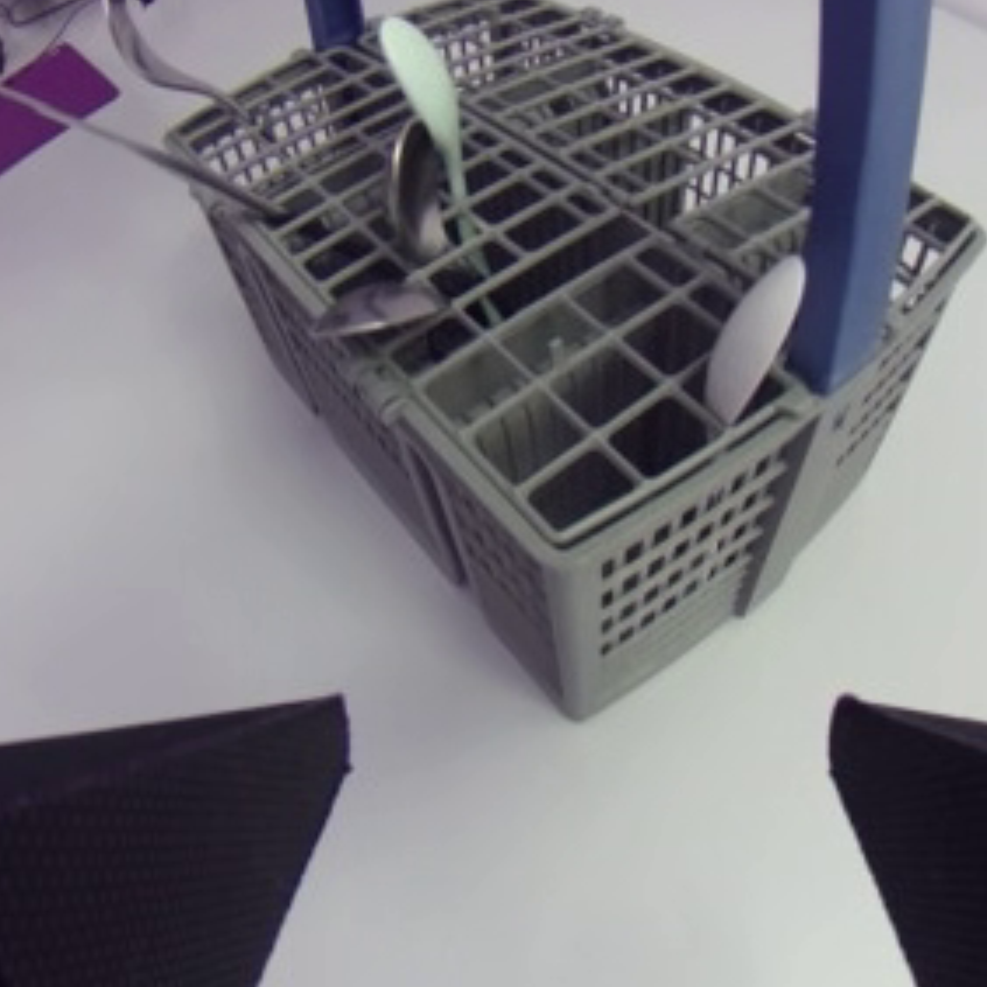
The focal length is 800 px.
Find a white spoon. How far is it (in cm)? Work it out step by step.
Position in the image: (757, 327)
Opposite edges: (707, 409), (799, 264)
Size in the image = √((799 - 707)² + (409 - 264)²) = 172 px
True size ≈ 3.2 cm
Depth = focal length · true size / size in the image = 800 · 3.2 / 172 = 14.9 cm
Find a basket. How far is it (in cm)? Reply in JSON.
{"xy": [617, 516], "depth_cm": 14.6}
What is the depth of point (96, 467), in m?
0.296
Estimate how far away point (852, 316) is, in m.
0.142
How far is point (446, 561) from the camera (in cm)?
25.0
